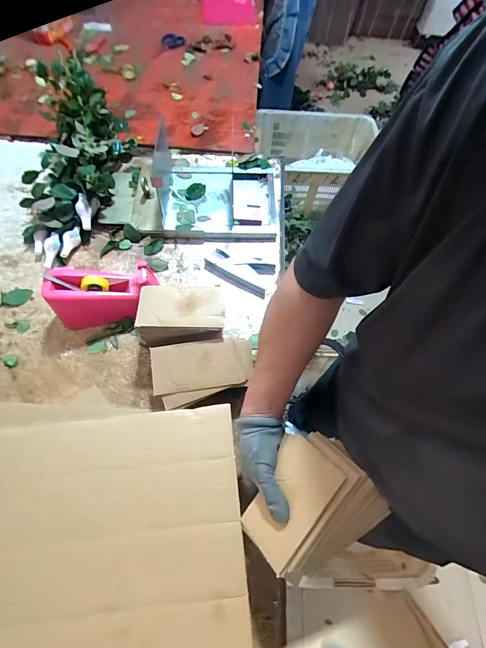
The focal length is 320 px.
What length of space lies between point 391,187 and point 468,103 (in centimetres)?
6.4

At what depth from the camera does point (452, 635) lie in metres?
1.05

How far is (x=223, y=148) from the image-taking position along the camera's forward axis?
3.444 ft

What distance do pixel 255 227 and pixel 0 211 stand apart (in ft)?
2.02

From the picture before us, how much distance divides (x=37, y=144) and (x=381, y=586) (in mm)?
1487

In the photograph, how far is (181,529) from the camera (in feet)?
1.38

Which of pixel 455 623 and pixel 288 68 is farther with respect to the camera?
pixel 288 68

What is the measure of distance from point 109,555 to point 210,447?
17.9 centimetres

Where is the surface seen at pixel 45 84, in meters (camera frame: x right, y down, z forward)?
(-0.597, -0.723, 0.964)

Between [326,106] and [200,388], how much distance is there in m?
2.52

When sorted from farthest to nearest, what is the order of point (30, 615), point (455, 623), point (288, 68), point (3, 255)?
point (288, 68) > point (455, 623) > point (3, 255) > point (30, 615)

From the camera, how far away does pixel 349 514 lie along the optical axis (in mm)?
383

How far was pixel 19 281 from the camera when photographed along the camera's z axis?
0.69 meters

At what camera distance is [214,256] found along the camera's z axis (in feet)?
2.34

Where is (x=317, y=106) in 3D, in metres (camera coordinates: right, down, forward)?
(0.514, -1.507, 2.209)

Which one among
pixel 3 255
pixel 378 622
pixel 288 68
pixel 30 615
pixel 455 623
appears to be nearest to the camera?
pixel 378 622

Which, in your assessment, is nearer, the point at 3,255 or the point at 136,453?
the point at 136,453

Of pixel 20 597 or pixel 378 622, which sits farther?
pixel 20 597

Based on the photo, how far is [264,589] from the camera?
0.47 metres

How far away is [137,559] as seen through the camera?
1.328ft

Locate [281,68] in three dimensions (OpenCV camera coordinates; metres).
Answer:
(0.198, -1.301, 1.623)

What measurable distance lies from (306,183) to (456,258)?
1701mm

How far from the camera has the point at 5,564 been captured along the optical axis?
410 mm
